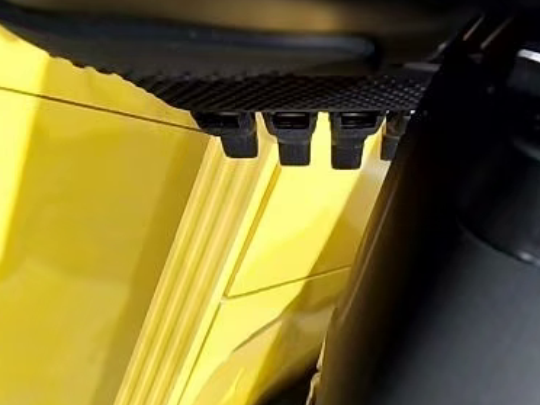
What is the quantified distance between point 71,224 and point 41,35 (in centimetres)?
65.4

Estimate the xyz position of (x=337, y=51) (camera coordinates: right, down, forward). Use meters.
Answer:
(0.009, -0.019, 0.055)

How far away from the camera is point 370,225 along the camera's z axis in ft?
0.239

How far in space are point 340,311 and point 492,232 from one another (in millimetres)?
38

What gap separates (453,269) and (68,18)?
0.187 ft

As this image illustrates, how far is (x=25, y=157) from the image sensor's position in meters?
0.577

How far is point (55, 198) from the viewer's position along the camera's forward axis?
628 millimetres

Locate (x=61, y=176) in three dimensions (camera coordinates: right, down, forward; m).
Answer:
(-0.271, -0.034, 0.620)

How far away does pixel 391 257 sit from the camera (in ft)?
0.208

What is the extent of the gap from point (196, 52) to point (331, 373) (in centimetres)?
6.1

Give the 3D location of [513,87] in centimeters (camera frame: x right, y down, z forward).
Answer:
(3.1, -1.4, 5.2)

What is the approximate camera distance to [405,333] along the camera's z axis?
0.064 meters

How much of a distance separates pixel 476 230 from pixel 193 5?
4.3 centimetres

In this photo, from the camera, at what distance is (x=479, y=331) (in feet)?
0.189

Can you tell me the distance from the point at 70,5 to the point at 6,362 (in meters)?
0.782

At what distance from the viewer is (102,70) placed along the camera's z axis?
7.0 centimetres

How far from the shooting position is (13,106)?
54.5cm

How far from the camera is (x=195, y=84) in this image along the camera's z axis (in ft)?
0.263
